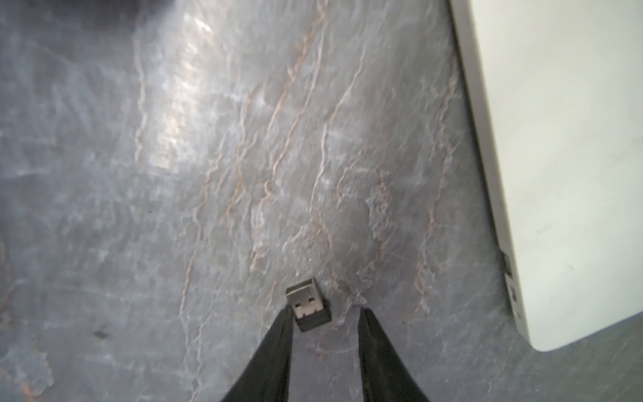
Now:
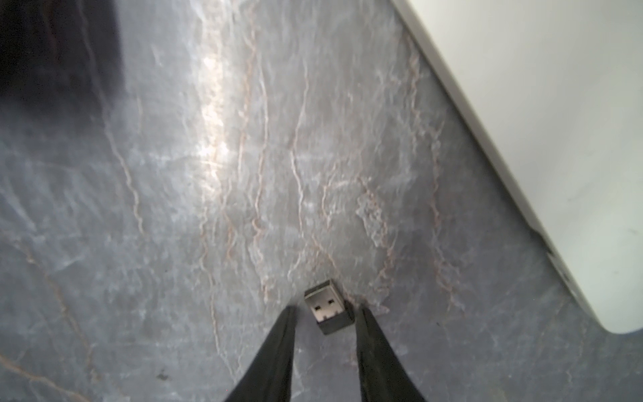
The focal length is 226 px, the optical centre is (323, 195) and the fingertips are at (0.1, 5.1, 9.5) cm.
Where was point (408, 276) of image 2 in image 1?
[392, 272]
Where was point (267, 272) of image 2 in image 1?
[263, 239]
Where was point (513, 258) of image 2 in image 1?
[478, 275]
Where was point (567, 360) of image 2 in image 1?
[492, 372]
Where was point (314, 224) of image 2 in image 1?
[325, 202]
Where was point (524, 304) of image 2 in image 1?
[475, 317]
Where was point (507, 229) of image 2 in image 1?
[480, 248]
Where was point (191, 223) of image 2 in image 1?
[198, 167]
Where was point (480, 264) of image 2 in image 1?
[452, 274]
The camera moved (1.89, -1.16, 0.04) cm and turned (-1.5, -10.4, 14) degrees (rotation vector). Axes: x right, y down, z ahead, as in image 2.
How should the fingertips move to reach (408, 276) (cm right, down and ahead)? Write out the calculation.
Same point in image 1: (392, 272)
Lens distortion: small
With the camera's turn undone = (392, 272) rotated by (1.5, 10.4, -14) degrees = (457, 246)
Shift in x = 457 - 408 = 49 px
Pixels from centre = 457 - 323 = 134 px
Depth = (focal length × move right - pixels from centre × move ahead) / shift = (226 × 1.89 - 134 × 0.04) / 49 = (427.14 - 5.36) / 49 = 421.78 / 49 = 8.6 cm
Right of the camera ≈ 3.3 cm
Down from the camera ≈ 2.9 cm
From the fingertips = (right, down, depth) - fingertips = (3.3, 2.9, 8.6) - (0.1, 5.1, 9.5) = (3.2, -2.2, -0.9) cm
Between the fingers? no
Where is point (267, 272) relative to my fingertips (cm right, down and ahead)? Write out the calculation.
Same point in image 1: (263, 239)
Lens distortion: small
With the camera's turn undone = (263, 239) rotated by (1.5, 10.4, -14) degrees = (316, 240)
Shift in x = 316 - 267 = 49 px
Pixels from centre = 316 - 323 = -7 px
Depth = (focal length × move right - pixels from centre × move ahead) / shift = (226 × 1.89 - (-7) × 0.04) / 49 = (427.14 - (-0.28)) / 49 = 427.42 / 49 = 8.7 cm
Right of the camera ≈ -2.1 cm
Down from the camera ≈ 2.8 cm
From the fingertips = (right, down, depth) - fingertips = (-2.1, 2.8, 8.7) - (0.1, 5.1, 9.5) = (-2.2, -2.3, -0.8) cm
Between the fingers? no
